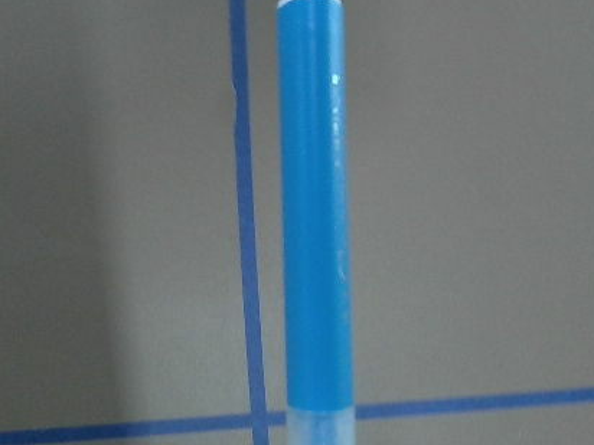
### Which of point (x=332, y=114) and point (x=218, y=111) is at the front, depth-wise?
point (x=332, y=114)

### Checking: how far is point (x=410, y=429) from my camera right now in meters?
0.444m

### What depth would a depth sensor at the camera report for point (x=62, y=87) in meters?
0.402m

### What is the depth value of point (x=557, y=213) in meters?
0.437m

### Compute the depth of point (x=82, y=357) in camera coordinates. [meters]
0.421m

